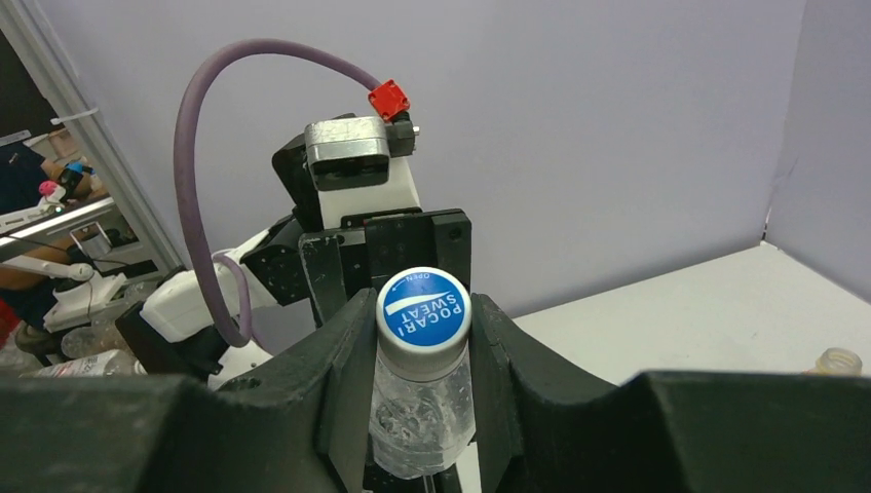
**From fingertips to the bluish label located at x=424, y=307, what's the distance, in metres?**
0.016 m

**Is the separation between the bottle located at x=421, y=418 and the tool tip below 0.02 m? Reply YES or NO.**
NO

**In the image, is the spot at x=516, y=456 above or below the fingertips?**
below

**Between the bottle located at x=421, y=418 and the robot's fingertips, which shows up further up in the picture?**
the robot's fingertips

